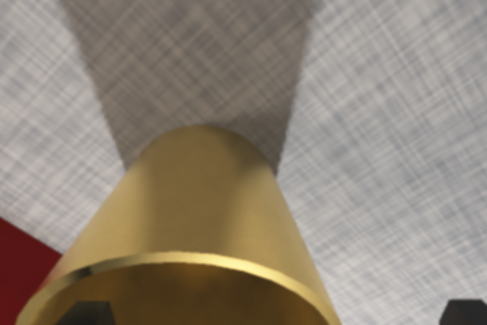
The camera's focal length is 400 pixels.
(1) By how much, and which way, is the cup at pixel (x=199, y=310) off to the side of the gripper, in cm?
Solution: 2.8 cm left.
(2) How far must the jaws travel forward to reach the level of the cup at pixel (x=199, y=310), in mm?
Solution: 42 mm.
